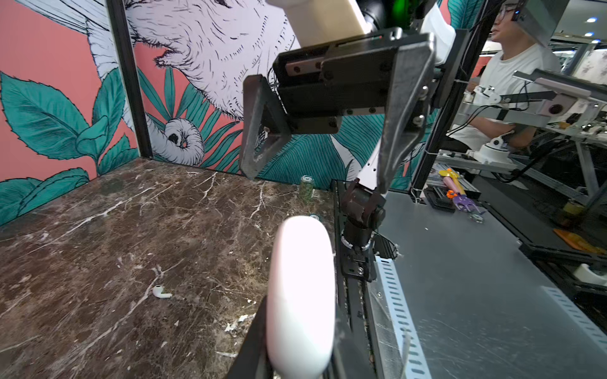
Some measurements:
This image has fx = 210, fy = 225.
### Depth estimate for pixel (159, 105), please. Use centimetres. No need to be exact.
76 cm

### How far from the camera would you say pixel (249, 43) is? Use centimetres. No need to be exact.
64 cm

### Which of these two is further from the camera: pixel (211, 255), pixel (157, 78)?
pixel (157, 78)

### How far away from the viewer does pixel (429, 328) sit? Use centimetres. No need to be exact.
37 cm

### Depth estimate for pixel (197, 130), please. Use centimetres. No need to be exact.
79 cm

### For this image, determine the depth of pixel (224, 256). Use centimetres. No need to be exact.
45 cm

